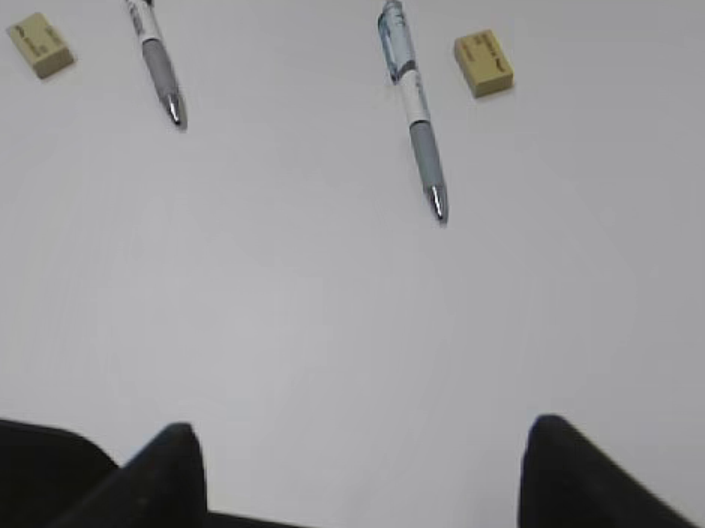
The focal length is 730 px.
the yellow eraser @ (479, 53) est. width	23 mm.
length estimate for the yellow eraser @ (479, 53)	34 mm.
